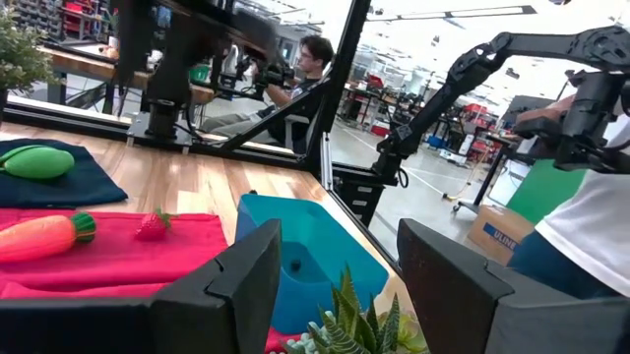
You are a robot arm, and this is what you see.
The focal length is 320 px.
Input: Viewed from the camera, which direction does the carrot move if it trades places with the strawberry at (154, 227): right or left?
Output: right
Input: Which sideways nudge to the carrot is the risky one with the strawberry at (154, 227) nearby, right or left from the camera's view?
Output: right
